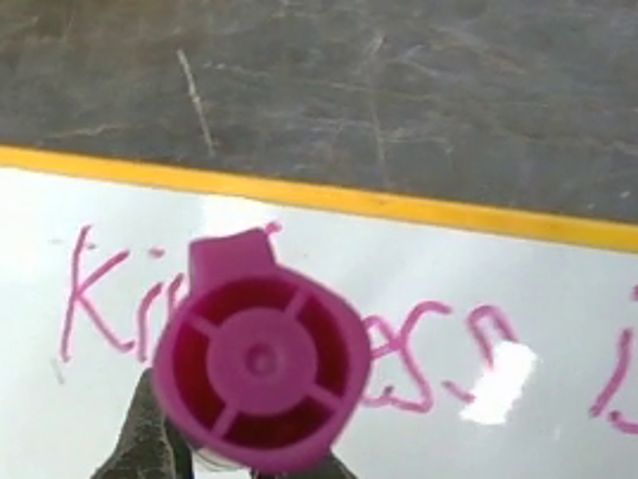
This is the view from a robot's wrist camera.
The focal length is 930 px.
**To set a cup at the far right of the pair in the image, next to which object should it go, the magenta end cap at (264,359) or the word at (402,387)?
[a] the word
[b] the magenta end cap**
[a]

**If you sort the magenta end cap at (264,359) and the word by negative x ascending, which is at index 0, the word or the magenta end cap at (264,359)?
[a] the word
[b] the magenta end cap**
[a]

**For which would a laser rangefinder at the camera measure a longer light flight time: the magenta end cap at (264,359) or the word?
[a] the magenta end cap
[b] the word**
[b]

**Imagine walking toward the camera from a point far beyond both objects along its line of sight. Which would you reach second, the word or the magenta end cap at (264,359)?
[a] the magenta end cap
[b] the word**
[a]

